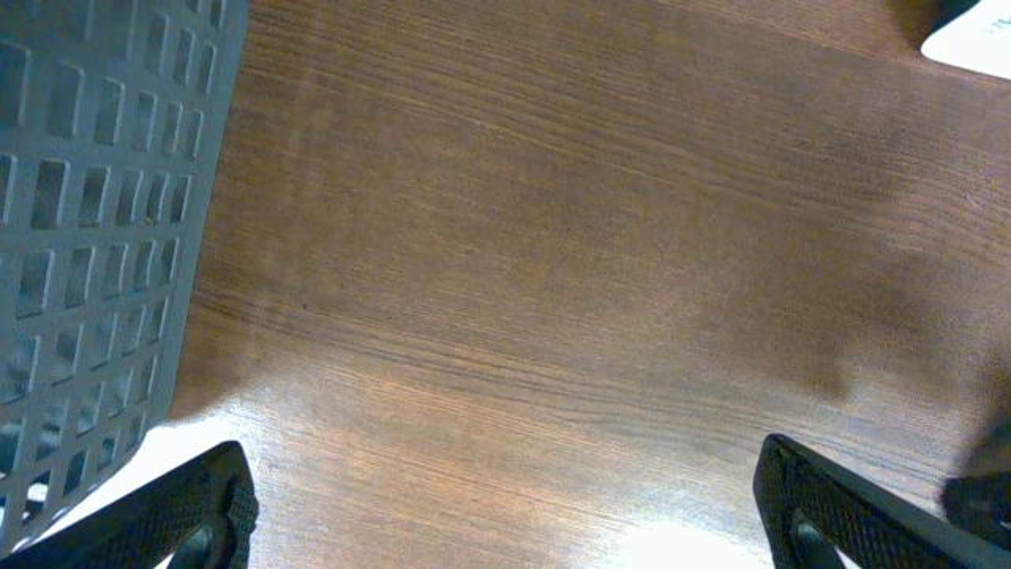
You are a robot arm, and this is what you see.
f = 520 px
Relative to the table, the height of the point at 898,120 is 0 cm.
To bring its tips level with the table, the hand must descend 25 cm.
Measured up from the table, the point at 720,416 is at 0 cm.
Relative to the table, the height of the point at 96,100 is 13 cm.
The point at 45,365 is 13 cm above the table.
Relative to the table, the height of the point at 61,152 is 14 cm.
